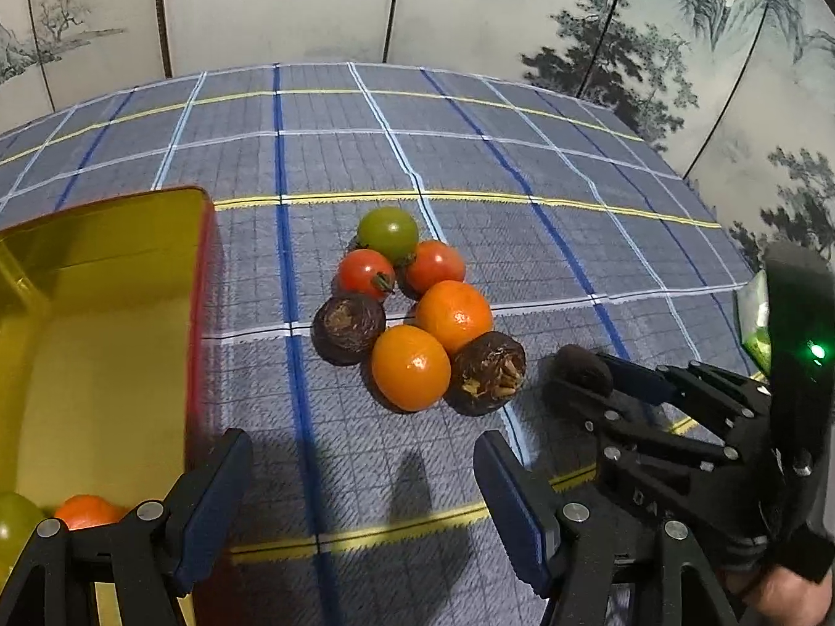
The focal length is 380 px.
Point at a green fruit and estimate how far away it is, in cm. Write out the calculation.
Location: (386, 229)
Endpoints: (362, 217), (415, 246)
Apparent span = √((415 − 362)² + (246 − 217)²) = 60 px
Real span ≈ 3.4 cm
Depth = focal length × real span ÷ apparent span = 380 × 3.4 ÷ 60 = 21.5 cm
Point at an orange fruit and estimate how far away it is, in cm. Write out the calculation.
Location: (410, 365)
Endpoints: (379, 336), (440, 397)
Apparent span = √((440 − 379)² + (397 − 336)²) = 86 px
Real span ≈ 3.9 cm
Depth = focal length × real span ÷ apparent span = 380 × 3.9 ÷ 86 = 17.2 cm
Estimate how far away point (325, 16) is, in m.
0.594
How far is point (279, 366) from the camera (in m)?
0.187
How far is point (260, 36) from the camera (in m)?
0.604
